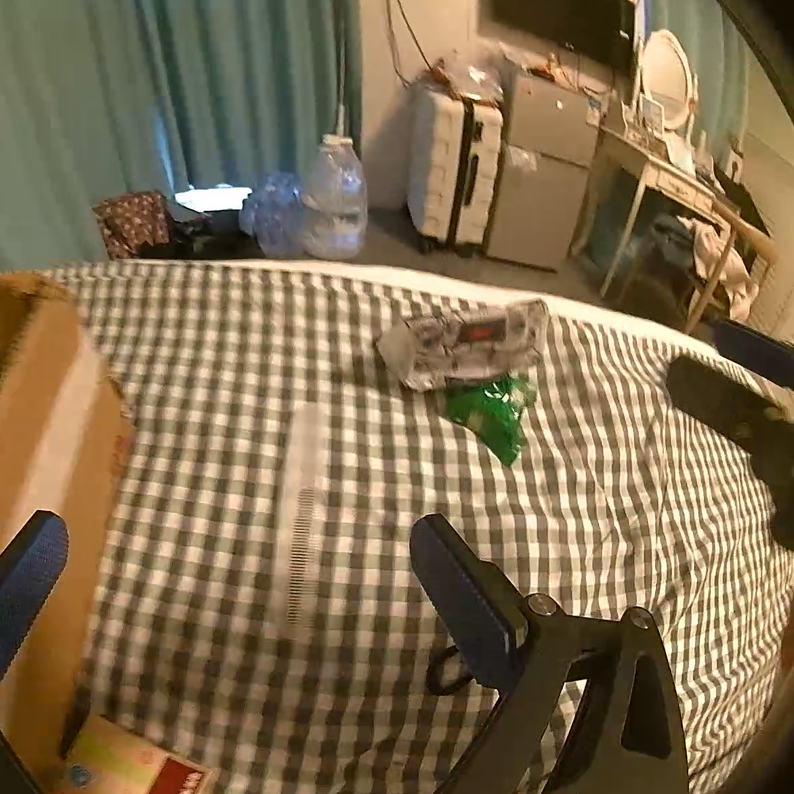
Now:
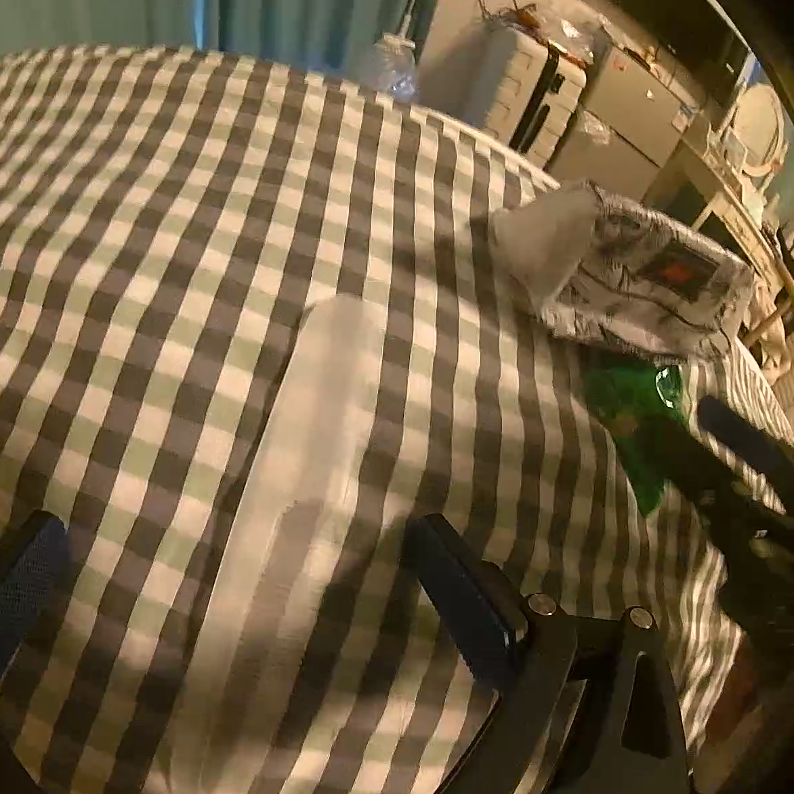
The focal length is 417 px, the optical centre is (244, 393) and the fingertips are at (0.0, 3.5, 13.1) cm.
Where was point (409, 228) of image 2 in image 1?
[337, 359]
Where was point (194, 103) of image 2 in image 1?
[215, 309]
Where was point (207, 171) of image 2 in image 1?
[233, 352]
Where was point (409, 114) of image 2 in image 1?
[331, 285]
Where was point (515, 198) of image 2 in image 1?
[397, 317]
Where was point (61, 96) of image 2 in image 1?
[134, 309]
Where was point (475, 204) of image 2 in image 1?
[373, 330]
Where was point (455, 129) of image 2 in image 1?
[359, 282]
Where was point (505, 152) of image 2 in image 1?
[395, 281]
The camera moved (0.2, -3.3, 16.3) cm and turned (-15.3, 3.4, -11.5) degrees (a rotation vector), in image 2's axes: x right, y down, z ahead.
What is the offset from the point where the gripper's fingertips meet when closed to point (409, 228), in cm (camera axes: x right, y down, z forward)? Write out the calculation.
Same point in image 1: (337, 359)
Lens distortion: too large to triangulate
Depth ≈ 14.7 cm
Right of the camera ≈ 6.6 cm
Down from the camera ≈ -6.5 cm
From the fingertips = (right, down, depth) - fingertips = (6.6, -6.5, 14.7) - (0.0, 3.5, 13.1) = (6.6, -10.0, 1.6) cm
Is that point where the fingertips would close? no
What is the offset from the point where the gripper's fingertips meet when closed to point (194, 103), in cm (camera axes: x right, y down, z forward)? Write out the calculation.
Same point in image 1: (215, 309)
Lens distortion: too large to triangulate
Depth ≈ 16.6 cm
Right of the camera ≈ -2.5 cm
Down from the camera ≈ -14.1 cm
From the fingertips = (right, down, depth) - fingertips = (-2.5, -14.1, 16.6) - (0.0, 3.5, 13.1) = (-2.5, -17.6, 3.5) cm
Is that point where the fingertips would close? no
